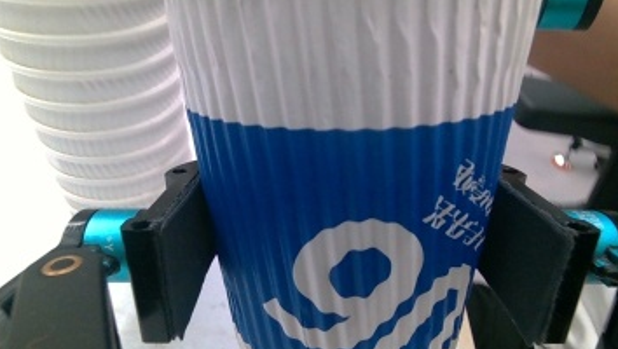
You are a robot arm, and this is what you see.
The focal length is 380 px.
less depth (the cup at (355, 232) vs point (144, 65)): the cup at (355, 232)
the cup at (355, 232) / point (144, 65) distance: 6 in
measured depth of point (159, 335): 3 in
point (456, 225) depth estimate: 3 in
farther-by point (585, 63) vs point (316, 126): 8 in
distance from camera to point (67, 327): 2 in
depth of point (615, 346): 3 in
d(point (615, 346), point (67, 327)): 4 in
